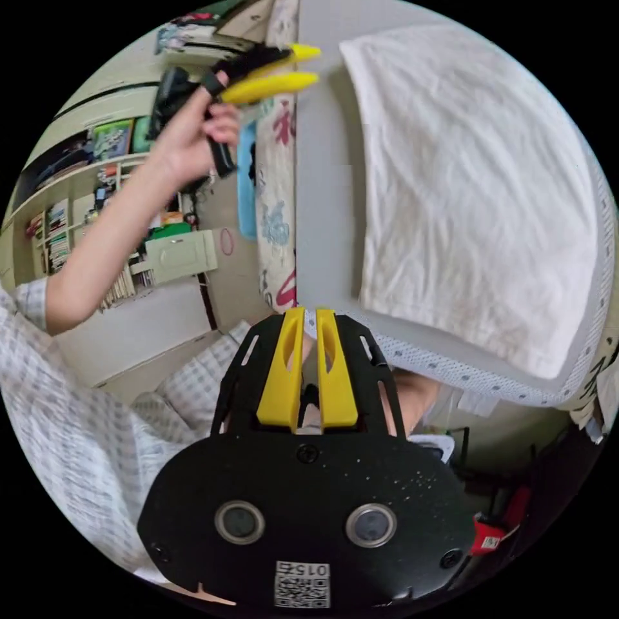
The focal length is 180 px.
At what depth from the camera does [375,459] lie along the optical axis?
0.139 feet

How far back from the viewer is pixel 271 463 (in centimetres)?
4.2

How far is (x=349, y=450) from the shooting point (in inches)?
1.78

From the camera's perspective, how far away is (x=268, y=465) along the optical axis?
4.1 cm

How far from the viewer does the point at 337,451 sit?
0.148ft

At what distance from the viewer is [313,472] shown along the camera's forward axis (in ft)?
0.132
